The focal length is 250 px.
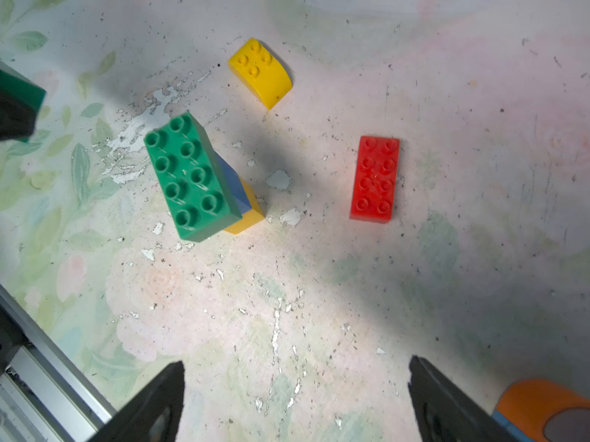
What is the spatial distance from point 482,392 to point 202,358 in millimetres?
225

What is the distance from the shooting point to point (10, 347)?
0.760 feet

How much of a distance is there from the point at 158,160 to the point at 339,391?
205 mm

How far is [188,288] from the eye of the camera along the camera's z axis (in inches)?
9.00

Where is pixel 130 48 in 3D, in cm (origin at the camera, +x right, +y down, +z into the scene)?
(-18.5, -18.1, 28.2)

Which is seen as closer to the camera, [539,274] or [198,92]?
[539,274]

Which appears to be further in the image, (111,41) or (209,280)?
(111,41)

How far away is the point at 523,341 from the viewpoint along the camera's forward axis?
190mm

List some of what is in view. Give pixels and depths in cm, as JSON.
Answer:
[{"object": "red oblong brick", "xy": [373, 178], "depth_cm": 20.5}, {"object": "green oblong brick", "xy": [190, 175], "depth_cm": 13.4}]

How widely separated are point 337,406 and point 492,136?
0.246 m

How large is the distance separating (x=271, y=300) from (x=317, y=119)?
16.2 cm

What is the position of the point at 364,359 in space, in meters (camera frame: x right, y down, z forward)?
(0.056, 0.105, 0.201)

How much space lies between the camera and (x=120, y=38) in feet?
0.938

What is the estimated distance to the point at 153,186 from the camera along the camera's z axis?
0.250 m

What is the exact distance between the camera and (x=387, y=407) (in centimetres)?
19.3

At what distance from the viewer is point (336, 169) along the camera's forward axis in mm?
229

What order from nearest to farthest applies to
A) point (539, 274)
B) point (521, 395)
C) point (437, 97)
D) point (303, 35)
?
point (521, 395) → point (539, 274) → point (437, 97) → point (303, 35)

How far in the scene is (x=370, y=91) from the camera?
23.8 cm
